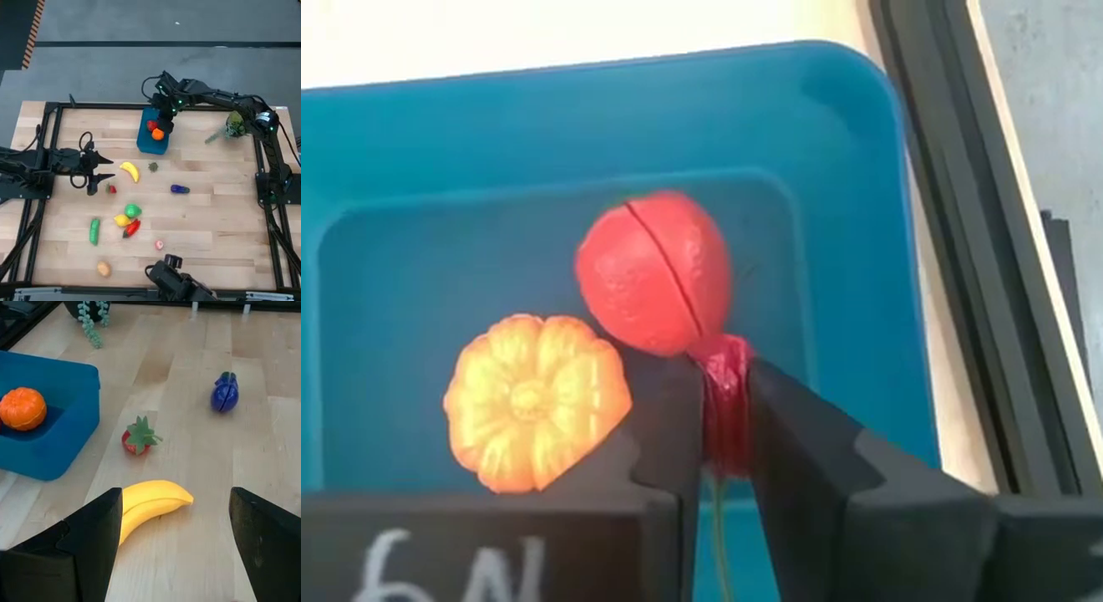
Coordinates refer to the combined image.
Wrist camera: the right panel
how much do i slide the jaws over and up or down so they're lined up on the orange toy at <536, 401>

Just 0.044 m to the left and 0.020 m down.

Measure the gap from the fingertips to the round red toy at <655, 271>.

Around 0.047 m, I'd say.

distance camera the orange toy at <536, 401>

Its depth is about 0.144 m.

